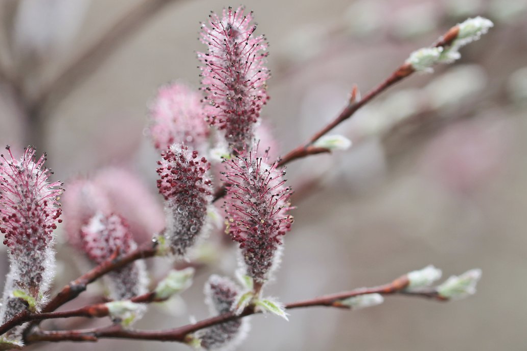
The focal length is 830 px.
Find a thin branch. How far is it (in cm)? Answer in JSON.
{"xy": [223, 318], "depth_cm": 17.3}
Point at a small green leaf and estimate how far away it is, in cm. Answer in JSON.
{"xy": [174, 283], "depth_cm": 17.3}
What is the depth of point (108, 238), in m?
0.18
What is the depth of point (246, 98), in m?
0.17
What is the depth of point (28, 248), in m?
0.16
